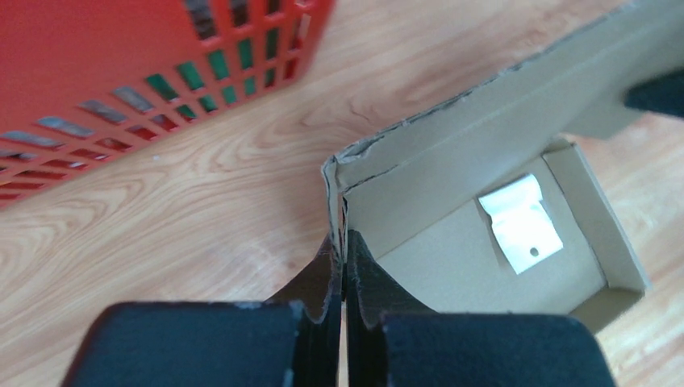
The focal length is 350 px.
Please report the distance between the lens and the point at (150, 276). About 249 mm
How far apart are the point at (263, 77) and the point at (173, 32) in real space, point to point? About 90 mm
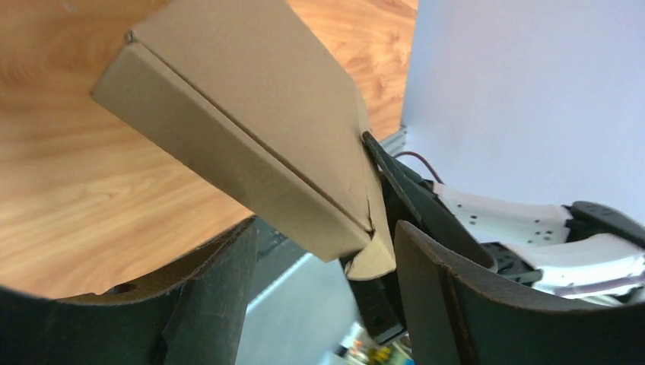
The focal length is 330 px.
Please report the distance between the lens and the point at (184, 93). About 110 mm
How far apart are the point at (184, 93) and the point at (29, 105) in real space, point to point? About 135 mm
